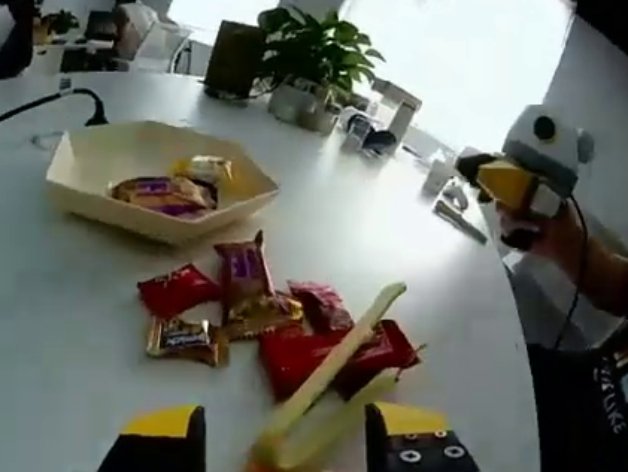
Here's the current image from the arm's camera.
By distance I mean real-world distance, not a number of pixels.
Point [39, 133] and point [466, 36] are 2572 millimetres apart.
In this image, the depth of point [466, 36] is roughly 1819 millimetres.
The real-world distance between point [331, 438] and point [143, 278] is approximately 138 millimetres.
